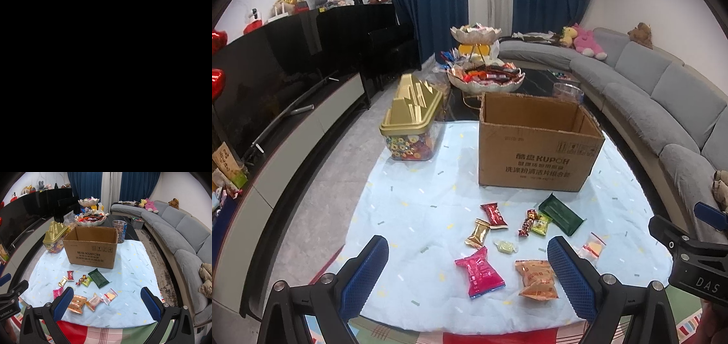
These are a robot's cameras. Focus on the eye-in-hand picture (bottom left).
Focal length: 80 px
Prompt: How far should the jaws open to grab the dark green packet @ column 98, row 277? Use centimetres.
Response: Around 4.7 centimetres

